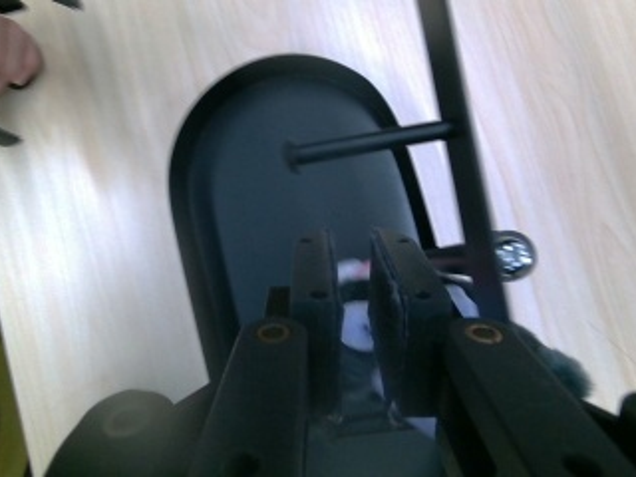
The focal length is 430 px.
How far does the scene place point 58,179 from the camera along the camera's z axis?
1.025 feet

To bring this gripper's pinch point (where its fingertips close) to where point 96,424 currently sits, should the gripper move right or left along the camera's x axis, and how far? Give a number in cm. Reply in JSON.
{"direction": "left", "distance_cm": 3.6}

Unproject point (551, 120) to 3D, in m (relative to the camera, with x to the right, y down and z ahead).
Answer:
(0.151, -0.077, 0.280)

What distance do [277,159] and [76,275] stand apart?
0.552ft

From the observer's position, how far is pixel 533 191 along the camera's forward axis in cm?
27.9

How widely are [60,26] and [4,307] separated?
0.696 feet

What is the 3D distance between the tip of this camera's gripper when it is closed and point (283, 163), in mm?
193

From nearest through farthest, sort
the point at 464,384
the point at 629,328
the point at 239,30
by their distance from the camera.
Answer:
the point at 464,384 → the point at 629,328 → the point at 239,30

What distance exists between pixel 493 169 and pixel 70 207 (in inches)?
11.69

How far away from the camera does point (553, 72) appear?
11.02 inches

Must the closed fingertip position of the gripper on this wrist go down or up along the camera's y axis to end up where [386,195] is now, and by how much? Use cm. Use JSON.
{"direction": "up", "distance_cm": 3.4}

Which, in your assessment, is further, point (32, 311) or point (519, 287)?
point (32, 311)

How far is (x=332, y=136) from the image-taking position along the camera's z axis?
0.290 m

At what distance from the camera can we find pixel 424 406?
76 mm

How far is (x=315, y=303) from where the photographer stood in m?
0.076

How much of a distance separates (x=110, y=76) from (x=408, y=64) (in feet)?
0.697

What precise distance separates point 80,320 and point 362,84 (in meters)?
0.257

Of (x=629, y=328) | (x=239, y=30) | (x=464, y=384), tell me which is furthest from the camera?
(x=239, y=30)

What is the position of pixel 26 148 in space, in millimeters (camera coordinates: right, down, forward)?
(-216, -67, 316)

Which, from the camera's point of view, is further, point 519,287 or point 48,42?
point 48,42

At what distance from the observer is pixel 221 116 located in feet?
0.975

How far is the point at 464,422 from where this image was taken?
2.55 inches

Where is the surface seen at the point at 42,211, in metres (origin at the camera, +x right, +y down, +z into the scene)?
(-0.202, -0.020, 0.313)

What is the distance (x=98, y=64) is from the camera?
0.311m

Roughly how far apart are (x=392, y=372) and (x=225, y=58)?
28.0 cm

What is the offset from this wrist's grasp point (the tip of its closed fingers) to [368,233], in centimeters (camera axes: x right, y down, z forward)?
(2.6, -1.0, 17.3)

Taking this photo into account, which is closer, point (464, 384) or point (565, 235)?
point (464, 384)
